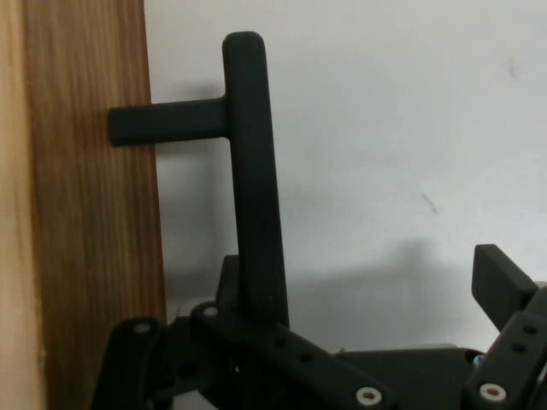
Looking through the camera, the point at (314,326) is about twenty centimetres away.
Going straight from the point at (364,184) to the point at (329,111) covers three centimetres.
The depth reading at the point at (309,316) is twenty centimetres.
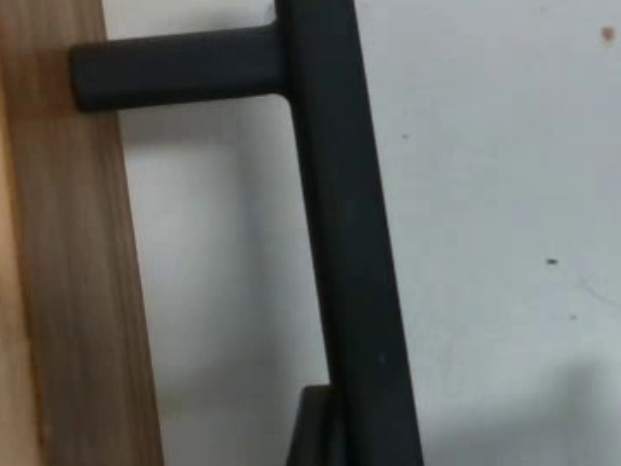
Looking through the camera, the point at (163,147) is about twenty-six centimetres away.
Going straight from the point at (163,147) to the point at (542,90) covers ten centimetres.
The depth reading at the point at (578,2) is twenty-seven centimetres.
